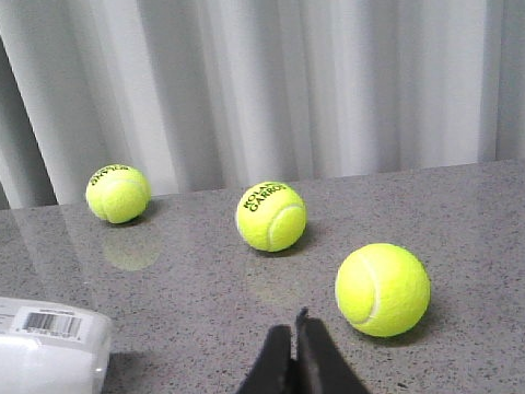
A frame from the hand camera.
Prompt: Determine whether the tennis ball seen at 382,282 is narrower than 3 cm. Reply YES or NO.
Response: NO.

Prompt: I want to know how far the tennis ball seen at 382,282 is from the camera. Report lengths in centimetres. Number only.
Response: 36.3

